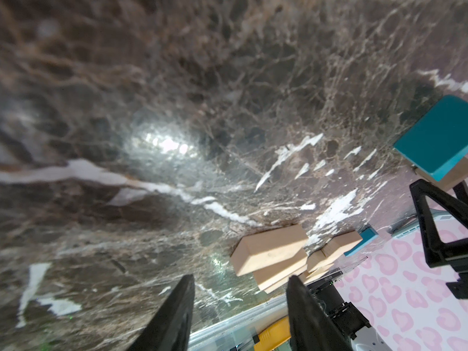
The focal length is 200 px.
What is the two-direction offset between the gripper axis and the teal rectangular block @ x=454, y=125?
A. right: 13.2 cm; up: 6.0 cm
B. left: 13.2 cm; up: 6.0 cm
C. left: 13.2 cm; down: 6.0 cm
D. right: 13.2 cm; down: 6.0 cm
A.
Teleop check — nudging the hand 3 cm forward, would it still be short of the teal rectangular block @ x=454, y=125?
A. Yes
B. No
A.
